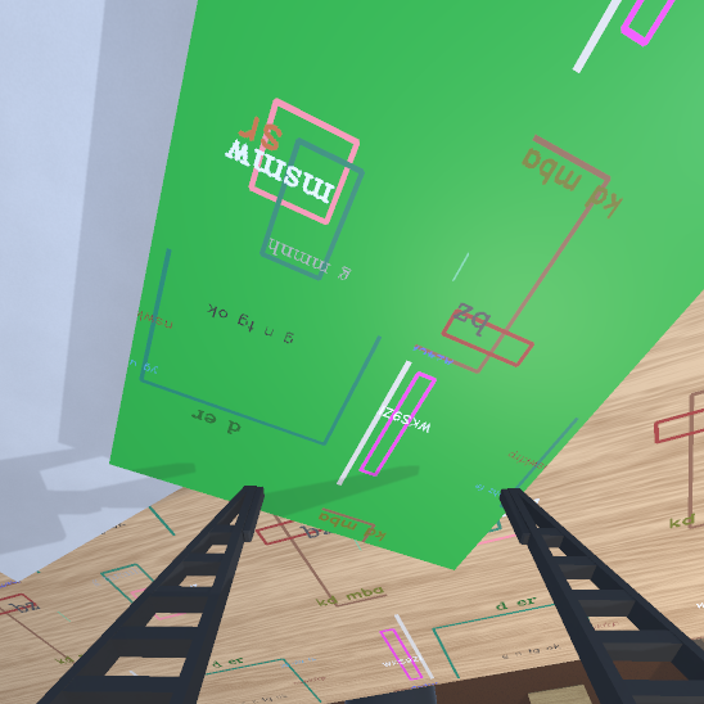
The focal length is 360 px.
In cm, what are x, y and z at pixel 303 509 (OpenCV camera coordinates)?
(-1.9, 6.4, 14.7)

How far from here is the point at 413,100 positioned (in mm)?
87

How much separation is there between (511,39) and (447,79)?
1.5cm

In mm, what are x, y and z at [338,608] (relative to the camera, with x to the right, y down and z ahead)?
(-8, 158, 224)

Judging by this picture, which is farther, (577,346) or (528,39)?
(577,346)

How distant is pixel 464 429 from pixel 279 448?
0.07 meters

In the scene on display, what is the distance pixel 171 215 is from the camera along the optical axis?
0.10 m

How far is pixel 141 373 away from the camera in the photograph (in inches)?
4.75

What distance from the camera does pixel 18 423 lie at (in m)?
0.16

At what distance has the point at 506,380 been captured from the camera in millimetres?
120

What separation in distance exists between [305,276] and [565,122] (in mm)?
76

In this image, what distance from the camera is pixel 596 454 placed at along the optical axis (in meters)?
0.17

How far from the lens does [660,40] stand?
3.19 inches

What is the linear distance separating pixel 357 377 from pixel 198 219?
66 millimetres

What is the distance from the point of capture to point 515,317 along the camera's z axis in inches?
4.34

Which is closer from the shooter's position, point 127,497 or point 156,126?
point 156,126

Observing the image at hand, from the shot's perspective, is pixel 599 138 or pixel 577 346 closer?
pixel 599 138
